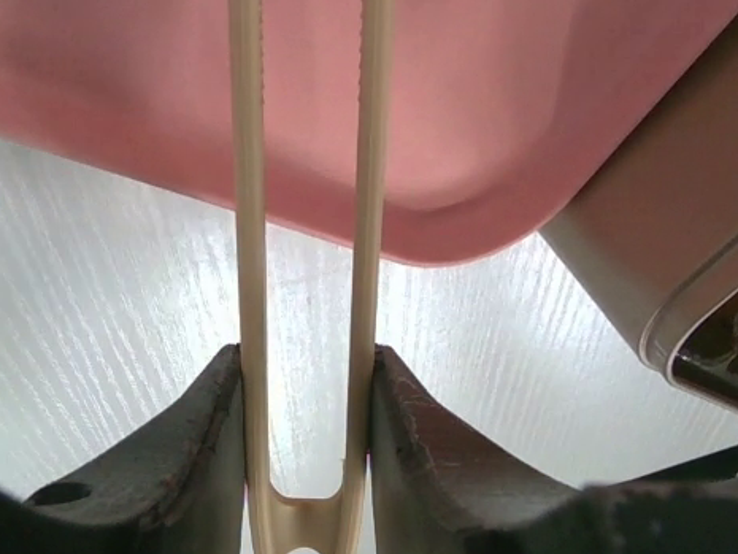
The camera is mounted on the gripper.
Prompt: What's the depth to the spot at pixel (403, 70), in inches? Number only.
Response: 6.0

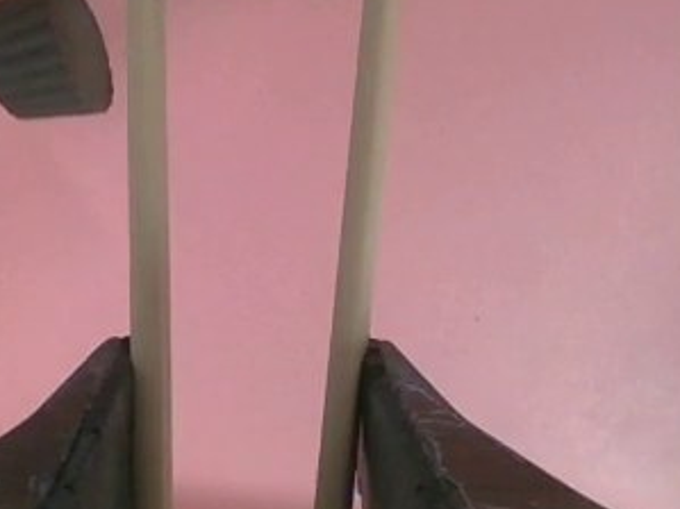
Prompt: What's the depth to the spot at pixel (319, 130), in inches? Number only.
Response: 7.6

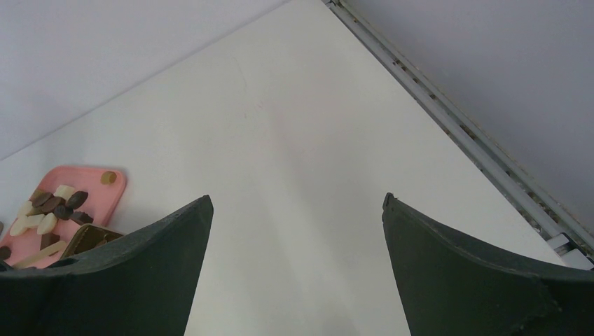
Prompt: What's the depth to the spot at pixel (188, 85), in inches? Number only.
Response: 24.5

